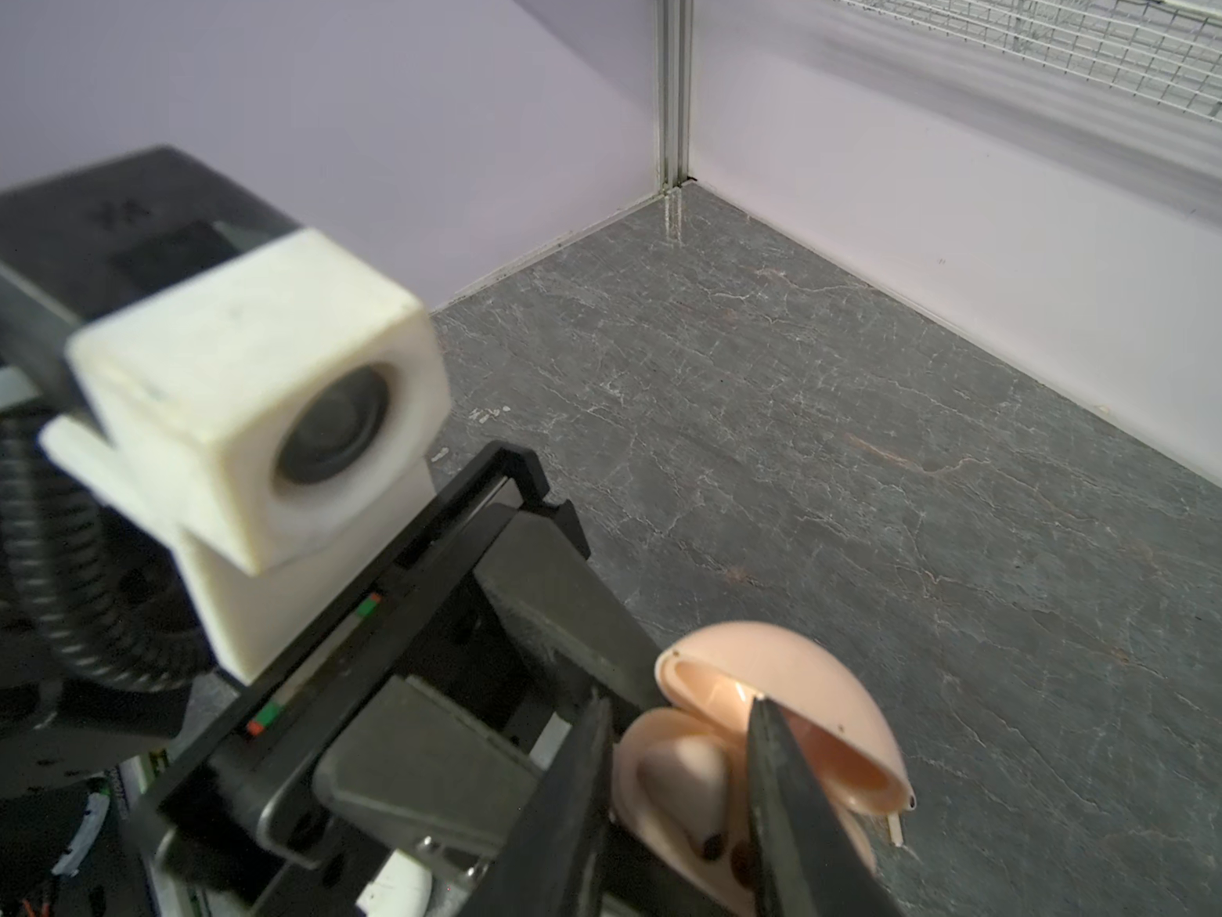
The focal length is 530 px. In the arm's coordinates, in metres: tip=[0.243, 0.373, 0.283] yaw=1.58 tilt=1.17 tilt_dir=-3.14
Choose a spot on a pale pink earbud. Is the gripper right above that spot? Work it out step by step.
Pale pink earbud: pixel (684, 779)
Going straight down, the gripper lands at: (676, 848)
Offset right in the image ≈ 0.002 m
Offset up in the image ≈ -0.008 m (as if seen from straight overhead; perspective puts the point's pixel above the landing spot)
Image right, in the arm's axes = (cos(yaw), sin(yaw)) = (cos(1.58), sin(1.58)) = (-0.009, 1.000)
Image up, in the arm's axes = (-sin(yaw), cos(yaw)) = (-1.000, -0.009)
Move = offset right × image right + offset up × image up = 0.002 × (-0.009, 1.000) + (-0.008) × (-1.000, -0.009) = (0.008, 0.002) m
Goal = tip + move = (0.243, 0.373) + (0.008, 0.002) = (0.251, 0.375) m
Distance to move = √(0.008² + 0.002²) = 0.008 m
Lined up (within 0.02 m)? 0.008 < 0.02, so yes
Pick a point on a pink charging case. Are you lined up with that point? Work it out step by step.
Pink charging case: pixel (811, 701)
Going straight down, the gripper lands at: (676, 848)
Offset right in the image ≈ 0.024 m
Offset up in the image ≈ 0.002 m
Image right, in the arm's axes = (cos(yaw), sin(yaw)) = (cos(1.58), sin(1.58)) = (-0.009, 1.000)
Image up, in the arm's axes = (-sin(yaw), cos(yaw)) = (-1.000, -0.009)
Move = offset right × image right + offset up × image up = 0.024 × (-0.009, 1.000) + 0.002 × (-1.000, -0.009) = (-0.002, 0.024) m
Goal = tip + move = (0.243, 0.373) + (-0.002, 0.024) = (0.241, 0.397) m
Distance to move = √((-0.002)² + 0.024²) = 0.024 m
Lined up (within 0.02 m)? 0.024 ≥ 0.02, so no
